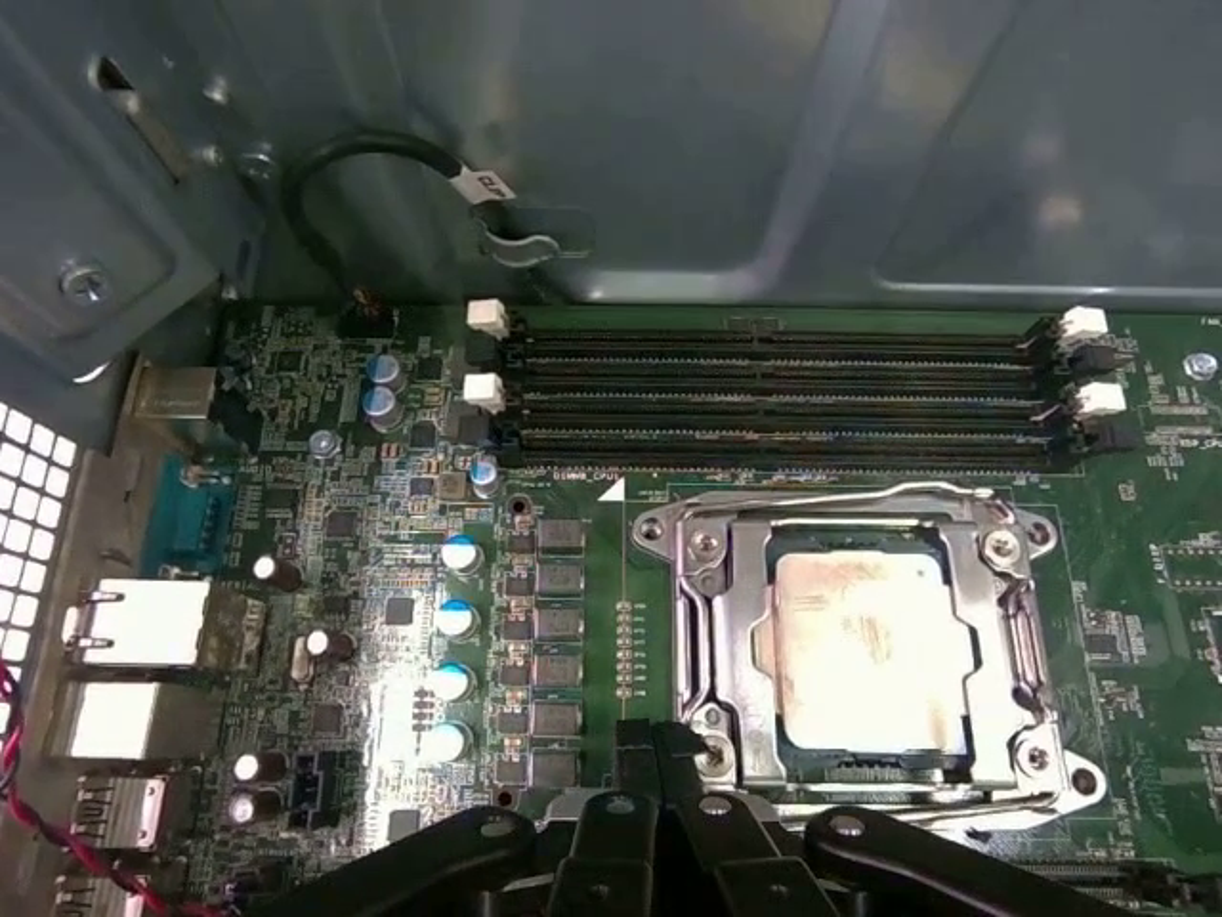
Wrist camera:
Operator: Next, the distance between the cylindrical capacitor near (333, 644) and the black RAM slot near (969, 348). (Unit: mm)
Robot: Around 173 millimeters
